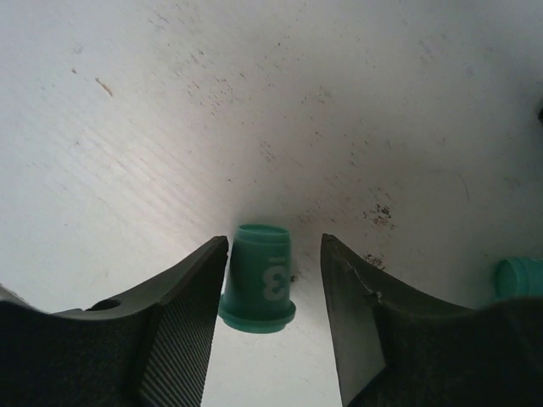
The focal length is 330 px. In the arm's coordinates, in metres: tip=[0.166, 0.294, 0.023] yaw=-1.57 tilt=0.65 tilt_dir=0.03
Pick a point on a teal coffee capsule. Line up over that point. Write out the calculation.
Teal coffee capsule: pixel (259, 281)
Spot straight below the gripper: (261, 245)
Gap right in the picture ≈ 0.000 m
Gap up in the picture ≈ -0.009 m
Picture right, in the arm's axes = (cos(yaw), sin(yaw)) = (cos(-1.57), sin(-1.57)) = (0.001, -1.000)
Picture up, in the arm's axes = (-sin(yaw), cos(yaw)) = (1.000, 0.001)
Move = gap right × picture right + gap up × picture up = 0.000 × (0.001, -1.000) + (-0.009) × (1.000, 0.001) = (-0.009, 0.000) m
Target = tip + move = (0.166, 0.294) + (-0.009, 0.000) = (0.157, 0.294) m
Length of the move = √((-0.009)² + 0.000²) = 0.009 m
Lined up before moving (within 0.02 m)? 0.009 < 0.02, so yes
